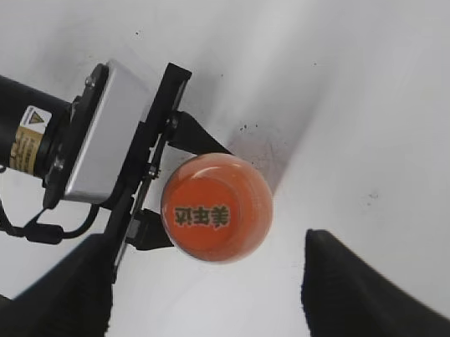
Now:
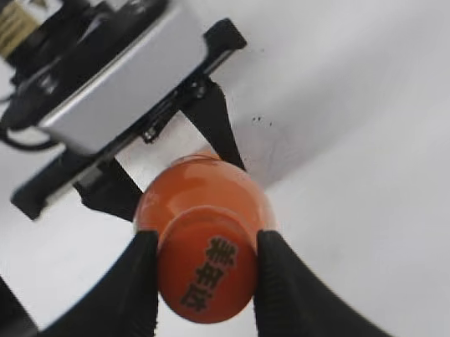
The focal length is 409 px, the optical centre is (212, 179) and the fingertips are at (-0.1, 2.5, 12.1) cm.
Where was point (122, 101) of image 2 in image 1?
[109, 148]
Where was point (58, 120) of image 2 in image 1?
[74, 184]
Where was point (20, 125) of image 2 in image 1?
[54, 202]
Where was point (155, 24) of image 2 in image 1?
[104, 89]
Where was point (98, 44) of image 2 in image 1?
[77, 121]
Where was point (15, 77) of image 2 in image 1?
[43, 181]
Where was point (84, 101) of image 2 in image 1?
[84, 161]
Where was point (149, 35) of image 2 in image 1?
[103, 98]
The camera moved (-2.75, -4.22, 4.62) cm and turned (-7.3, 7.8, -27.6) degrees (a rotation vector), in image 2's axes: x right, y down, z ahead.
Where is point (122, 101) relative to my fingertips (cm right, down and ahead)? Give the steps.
Match in image 1: (109, 148)
Lens distortion: small
Corrected for the turn = (109, 148) rotated by (7.3, -7.8, 27.6) degrees = (87, 33)
Parallax in y = 33 − 101 = -68 px
Pixels from centre = 33 − 179 = -146 px
Depth = (focal length × move down − pixels from centre × move ahead) / parallax = (409 × (-4.22) − (-146) × 4.62) / (-68) = (-1725.98 − (-674.52)) / (-68) = -1051.46 / (-68) = 15.5 cm
Right of the camera = (x − centre x) × depth / focal length = (122 − 212) × 15.5 / 409 = -3.4 cm
Down from the camera = (y − centre y) × depth / focal length = (101 − 179) × 15.5 / 409 = -3.0 cm
From the fingertips = (right, down, depth) − fingertips = (-3.4, -3.0, 15.5) − (-0.1, 2.5, 12.1) = (-3.3, -5.5, 3.4) cm
Between the fingers? no
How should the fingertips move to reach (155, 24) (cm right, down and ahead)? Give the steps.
Match in image 1: (104, 89)
Lens distortion: small
Corrected for the turn = (104, 89) rotated by (7.3, -7.8, 27.6) degrees = (110, -28)
Parallax in y = -28 − 24 = -52 px
Pixels from centre = -28 − 179 = -207 px
Depth = (focal length × move down − pixels from centre × move ahead) / parallax = (409 × (-4.22) − (-207) × 4.62) / (-52) = (-1725.98 − (-956.34)) / (-52) = -769.64 / (-52) = 14.8 cm
Right of the camera = (x − centre x) × depth / focal length = (155 − 212) × 14.8 / 409 = -2.1 cm
Down from the camera = (y − centre y) × depth / focal length = (24 − 179) × 14.8 / 409 = -5.6 cm
From the fingertips = (right, down, depth) − fingertips = (-2.1, -5.6, 14.8) − (-0.1, 2.5, 12.1) = (-2.0, -8.1, 2.7) cm
Between the fingers? no
